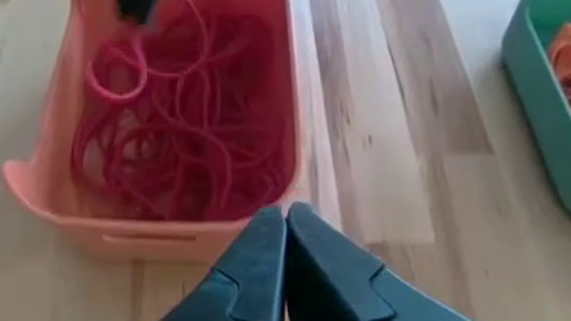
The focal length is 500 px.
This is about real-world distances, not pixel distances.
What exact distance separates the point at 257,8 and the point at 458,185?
13.4 centimetres

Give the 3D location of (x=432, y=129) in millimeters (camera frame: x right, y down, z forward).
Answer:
(78, -17, 274)

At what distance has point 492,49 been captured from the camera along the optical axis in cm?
31.3

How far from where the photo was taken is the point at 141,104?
24.0 cm

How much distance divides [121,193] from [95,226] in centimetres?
6.4

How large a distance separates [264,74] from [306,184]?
5.7 centimetres

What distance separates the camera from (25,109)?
24.0 centimetres

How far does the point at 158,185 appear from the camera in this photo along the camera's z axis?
0.22 m

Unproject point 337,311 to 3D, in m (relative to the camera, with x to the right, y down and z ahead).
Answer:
(0.007, 0.020, 0.068)

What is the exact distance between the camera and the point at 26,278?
0.20m

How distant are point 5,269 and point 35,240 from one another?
0.02 m

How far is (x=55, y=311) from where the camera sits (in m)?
0.19

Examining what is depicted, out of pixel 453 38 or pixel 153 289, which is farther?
pixel 453 38

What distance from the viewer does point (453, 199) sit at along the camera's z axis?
0.828ft

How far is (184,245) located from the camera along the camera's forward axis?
0.18 m

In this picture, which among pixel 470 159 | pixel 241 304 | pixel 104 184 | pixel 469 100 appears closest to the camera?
pixel 241 304

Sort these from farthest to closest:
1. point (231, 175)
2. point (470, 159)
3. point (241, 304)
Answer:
point (470, 159) → point (231, 175) → point (241, 304)

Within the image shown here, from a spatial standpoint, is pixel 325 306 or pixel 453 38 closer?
pixel 325 306

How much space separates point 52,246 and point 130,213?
3.6 centimetres

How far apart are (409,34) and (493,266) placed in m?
0.15

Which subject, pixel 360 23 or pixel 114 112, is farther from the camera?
pixel 360 23

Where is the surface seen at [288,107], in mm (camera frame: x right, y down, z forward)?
(1, -21, 197)

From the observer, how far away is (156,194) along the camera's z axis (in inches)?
8.59
